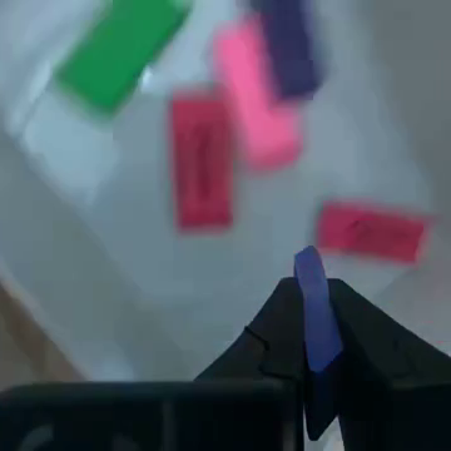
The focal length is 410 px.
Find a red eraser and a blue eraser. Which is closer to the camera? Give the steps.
Red eraser: at (366, 231), depth ≈ 17.1 cm
Blue eraser: at (293, 58), depth ≈ 15.0 cm
Compare the depths: 15.0 < 17.1
Closer to the camera: blue eraser
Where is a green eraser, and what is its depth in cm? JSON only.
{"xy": [99, 74], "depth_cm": 13.2}
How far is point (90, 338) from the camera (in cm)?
15.5
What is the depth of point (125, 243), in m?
0.151
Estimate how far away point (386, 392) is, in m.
0.058
